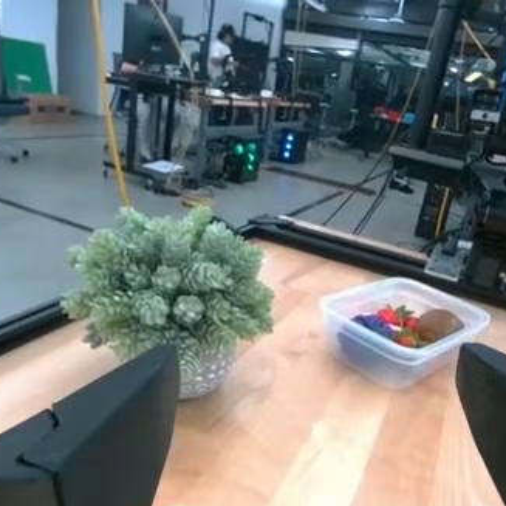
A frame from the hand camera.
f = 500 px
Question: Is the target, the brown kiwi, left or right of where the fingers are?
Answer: right

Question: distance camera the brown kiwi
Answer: 20.4 inches

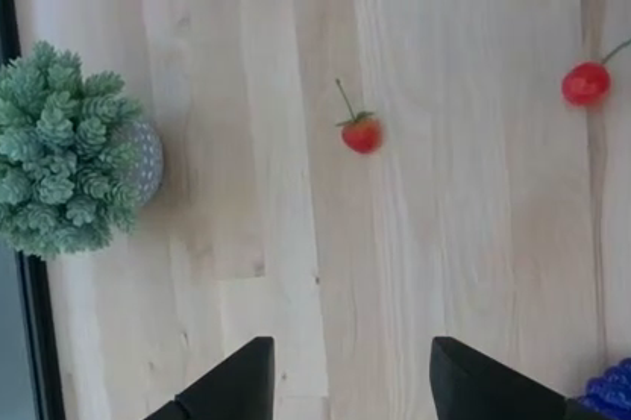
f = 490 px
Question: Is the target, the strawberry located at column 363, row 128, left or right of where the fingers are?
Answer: right

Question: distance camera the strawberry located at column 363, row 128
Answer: 13.6 inches

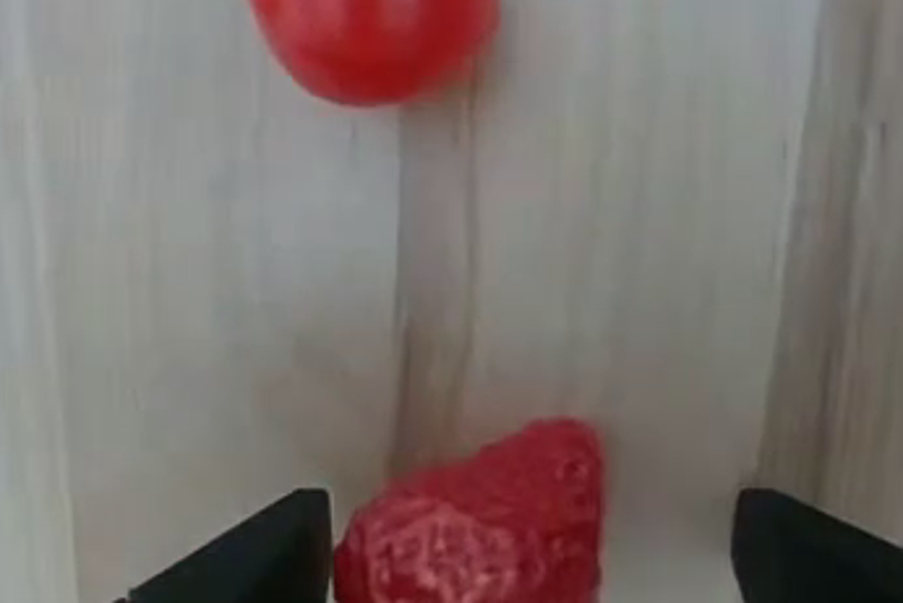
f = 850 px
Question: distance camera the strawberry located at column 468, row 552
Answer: 3.3 inches

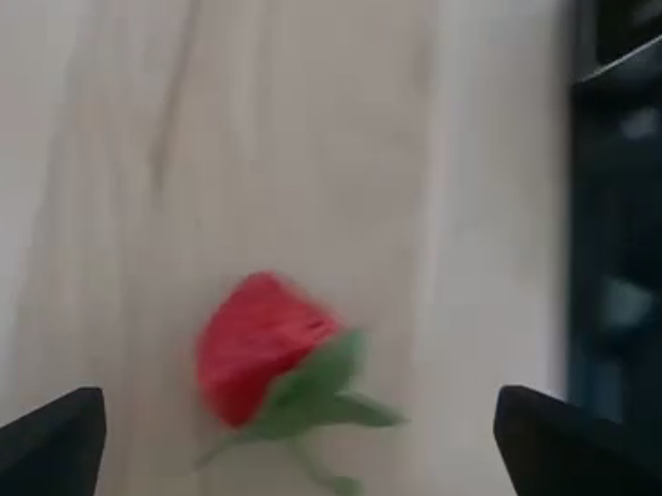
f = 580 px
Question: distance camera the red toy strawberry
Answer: 4.3 inches

